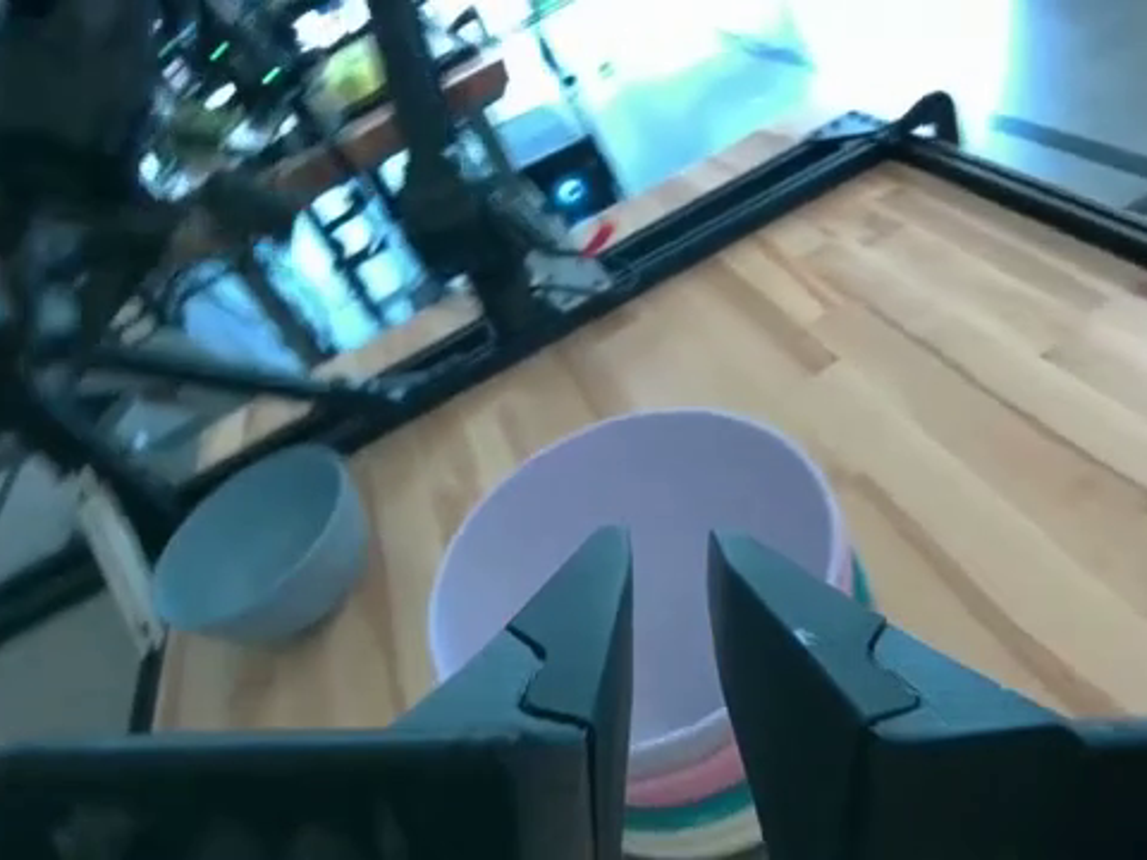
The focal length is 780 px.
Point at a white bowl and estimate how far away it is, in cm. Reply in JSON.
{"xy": [264, 557], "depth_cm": 57.9}
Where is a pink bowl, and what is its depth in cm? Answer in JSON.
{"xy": [682, 474], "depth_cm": 30.5}
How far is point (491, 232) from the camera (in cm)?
63.0
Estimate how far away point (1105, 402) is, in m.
0.433
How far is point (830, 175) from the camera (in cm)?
69.9
